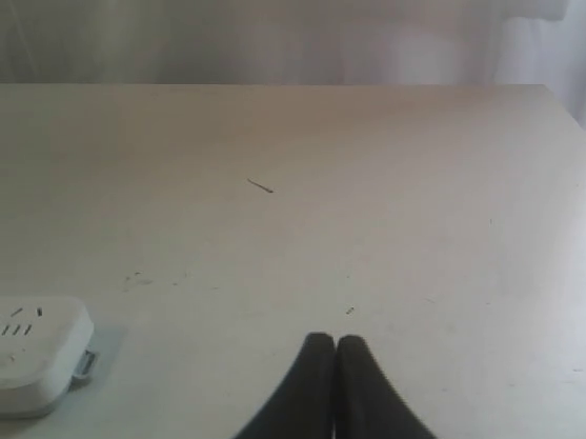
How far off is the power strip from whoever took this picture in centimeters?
29.7

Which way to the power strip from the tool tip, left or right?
left

